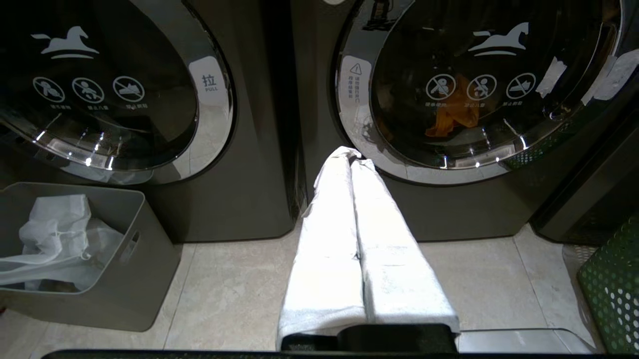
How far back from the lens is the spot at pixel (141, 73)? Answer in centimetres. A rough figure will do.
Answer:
Somewhere near 60cm.
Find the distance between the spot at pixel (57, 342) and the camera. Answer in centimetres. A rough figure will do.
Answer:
About 88cm.
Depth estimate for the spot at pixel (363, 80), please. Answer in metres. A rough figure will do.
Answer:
Maybe 0.60m.
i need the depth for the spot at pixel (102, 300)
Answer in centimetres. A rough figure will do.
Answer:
Roughly 70cm from the viewpoint.
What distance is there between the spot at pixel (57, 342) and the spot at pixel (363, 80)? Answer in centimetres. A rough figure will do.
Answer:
approx 104cm
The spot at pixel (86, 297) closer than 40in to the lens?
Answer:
yes
